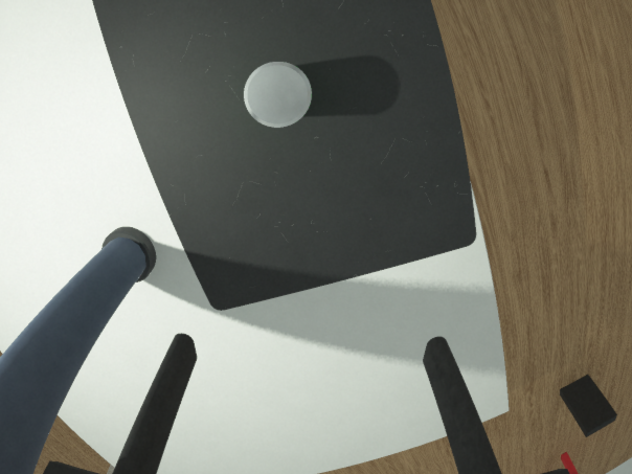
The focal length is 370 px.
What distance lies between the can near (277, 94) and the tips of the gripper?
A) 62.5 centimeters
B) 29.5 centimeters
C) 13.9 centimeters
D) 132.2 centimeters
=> B) 29.5 centimeters
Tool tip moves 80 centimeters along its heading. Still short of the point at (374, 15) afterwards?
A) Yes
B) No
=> B) No
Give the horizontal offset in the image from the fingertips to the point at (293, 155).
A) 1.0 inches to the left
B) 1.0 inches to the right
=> A) 1.0 inches to the left
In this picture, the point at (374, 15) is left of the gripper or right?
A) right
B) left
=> A) right
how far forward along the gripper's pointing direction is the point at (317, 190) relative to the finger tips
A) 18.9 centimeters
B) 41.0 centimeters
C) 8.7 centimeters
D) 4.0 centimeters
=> B) 41.0 centimeters
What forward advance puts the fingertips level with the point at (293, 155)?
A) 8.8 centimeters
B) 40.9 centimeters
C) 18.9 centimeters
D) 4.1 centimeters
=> B) 40.9 centimeters
